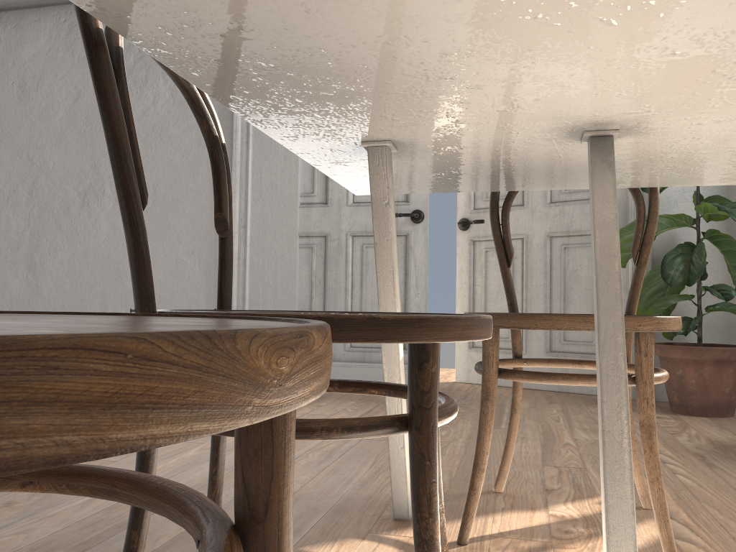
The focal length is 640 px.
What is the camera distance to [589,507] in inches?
58.6

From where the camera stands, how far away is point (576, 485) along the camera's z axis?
5.48 ft

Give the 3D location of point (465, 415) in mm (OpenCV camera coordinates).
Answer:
(421, 577, 2755)

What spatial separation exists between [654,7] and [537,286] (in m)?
3.16

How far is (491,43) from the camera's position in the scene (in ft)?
2.30

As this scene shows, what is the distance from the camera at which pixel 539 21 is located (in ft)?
2.12

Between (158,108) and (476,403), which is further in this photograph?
(158,108)

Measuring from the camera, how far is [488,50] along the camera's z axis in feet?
2.36

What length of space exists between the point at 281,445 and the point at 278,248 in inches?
140

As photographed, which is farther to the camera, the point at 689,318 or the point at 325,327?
the point at 689,318

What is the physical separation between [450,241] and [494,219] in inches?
1723

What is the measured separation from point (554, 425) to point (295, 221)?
198 centimetres

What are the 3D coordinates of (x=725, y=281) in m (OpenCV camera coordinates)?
(1.83, 0.00, 3.26)

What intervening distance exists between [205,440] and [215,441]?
124 centimetres

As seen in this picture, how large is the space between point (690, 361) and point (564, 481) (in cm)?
141

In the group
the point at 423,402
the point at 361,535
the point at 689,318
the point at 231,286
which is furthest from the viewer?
the point at 689,318

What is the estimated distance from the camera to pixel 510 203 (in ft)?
5.32

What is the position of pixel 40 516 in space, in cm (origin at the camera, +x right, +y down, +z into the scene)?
(-70, 50, 136)

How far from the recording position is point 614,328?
911 millimetres

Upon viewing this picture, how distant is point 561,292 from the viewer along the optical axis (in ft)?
11.8

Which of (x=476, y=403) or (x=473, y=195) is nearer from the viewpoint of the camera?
(x=476, y=403)

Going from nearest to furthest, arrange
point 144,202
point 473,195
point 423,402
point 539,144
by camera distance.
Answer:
point 423,402 < point 144,202 < point 539,144 < point 473,195

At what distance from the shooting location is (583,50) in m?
0.72
